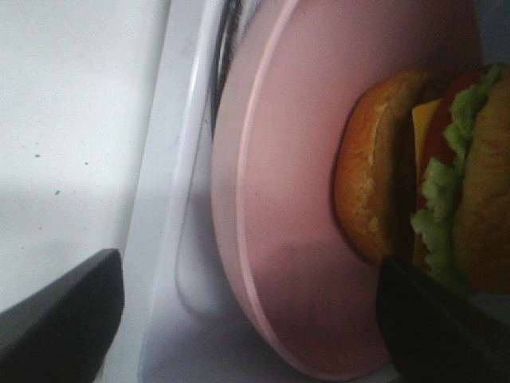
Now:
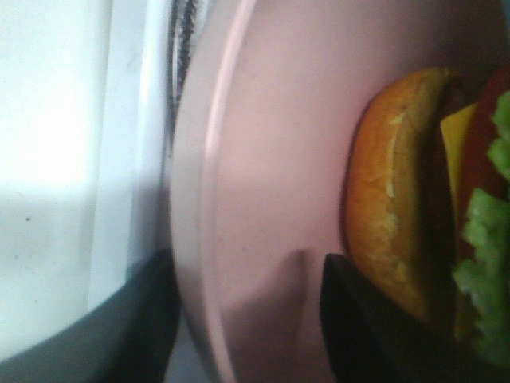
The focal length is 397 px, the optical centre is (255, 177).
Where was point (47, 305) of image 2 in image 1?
[91, 226]
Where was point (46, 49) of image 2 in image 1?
[104, 20]
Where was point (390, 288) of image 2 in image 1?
[367, 238]
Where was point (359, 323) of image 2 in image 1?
on the gripper
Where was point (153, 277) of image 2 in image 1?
on the gripper
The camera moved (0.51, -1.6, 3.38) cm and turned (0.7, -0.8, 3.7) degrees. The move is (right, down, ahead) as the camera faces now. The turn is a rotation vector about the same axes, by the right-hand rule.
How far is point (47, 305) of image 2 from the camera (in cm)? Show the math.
In image 1: (91, 226)
Lens distortion: small
Without the rotation = (91, 226) rotated by (-0.7, 0.8, -3.7) degrees = (101, 241)
Disparity in y = 241 - 305 = -64 px
Pixels from centre = 241 - 177 = 64 px
Depth = (focal length × move down - pixels from centre × move ahead) / disparity = (397 × (-1.6) - 64 × 3.38) / (-64) = (-635.2 - 216.32) / (-64) = -851.52 / (-64) = 13.3 cm
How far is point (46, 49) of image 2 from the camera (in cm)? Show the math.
In image 1: (104, 20)
Lens distortion: small
Without the rotation = (104, 20) rotated by (-0.7, 0.8, -3.7) degrees = (101, 36)
Disparity in x = 101 - 46 = 55 px
Pixels from centre = 101 - 255 = -154 px
Depth = (focal length × move right - pixels from centre × move ahead) / disparity = (397 × 0.51 - (-154) × 3.38) / 55 = (202.47 - (-520.52)) / 55 = 722.99 / 55 = 13.1 cm
